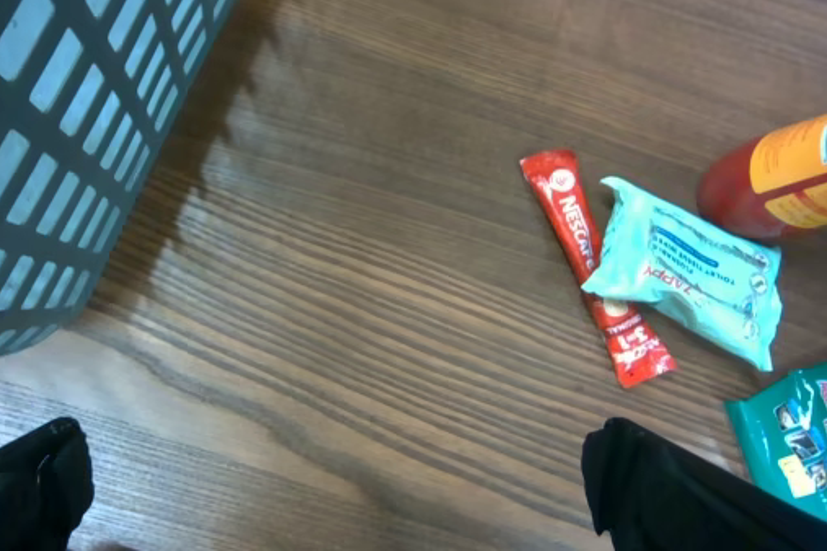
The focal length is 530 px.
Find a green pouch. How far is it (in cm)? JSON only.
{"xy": [798, 426], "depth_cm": 31.2}
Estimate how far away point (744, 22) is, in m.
0.367
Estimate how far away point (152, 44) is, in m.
0.240
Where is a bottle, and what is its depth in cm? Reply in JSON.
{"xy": [785, 186], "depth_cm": 28.4}
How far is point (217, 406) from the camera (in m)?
0.310
